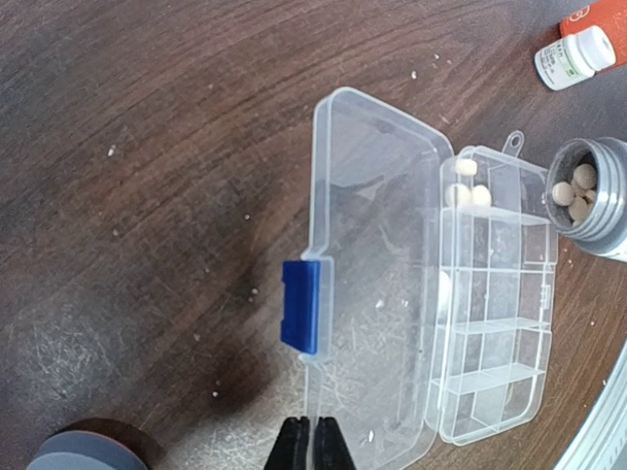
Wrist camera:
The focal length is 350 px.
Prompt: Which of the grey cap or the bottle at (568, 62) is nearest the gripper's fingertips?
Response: My pick is the grey cap.

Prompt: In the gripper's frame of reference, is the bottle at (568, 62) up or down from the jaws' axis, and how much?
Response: It's 131 mm up in the gripper's frame.

